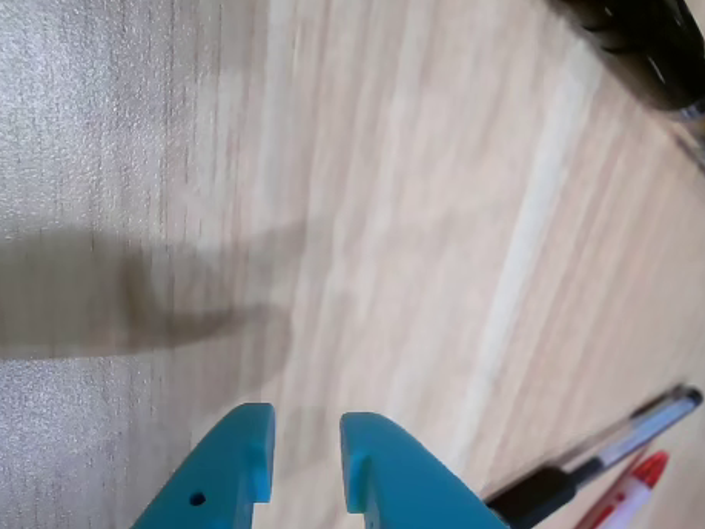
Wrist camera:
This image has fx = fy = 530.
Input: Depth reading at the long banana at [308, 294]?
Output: can't see any long banana
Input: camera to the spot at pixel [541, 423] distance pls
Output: 0.291 metres
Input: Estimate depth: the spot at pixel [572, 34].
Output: 0.201 metres
